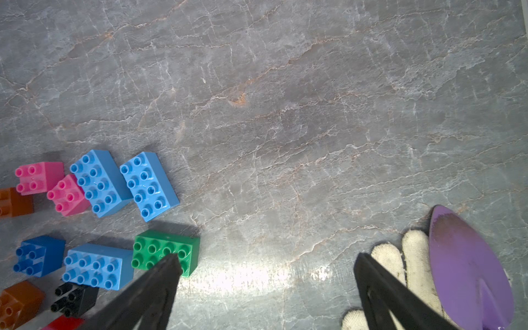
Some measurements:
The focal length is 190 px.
Could you work out the 3D offset from the gripper's fingertips to the blue square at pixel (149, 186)? Three numbers please, in centimeters, along the camera axes: x right, y up, z backward.
[-12.2, 2.5, -9.7]

